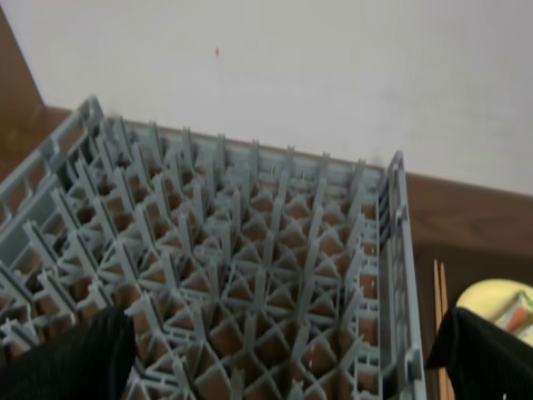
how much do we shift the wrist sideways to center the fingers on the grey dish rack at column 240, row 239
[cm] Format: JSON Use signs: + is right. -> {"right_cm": -5.8}
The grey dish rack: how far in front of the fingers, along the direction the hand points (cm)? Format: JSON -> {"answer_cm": 36.2}
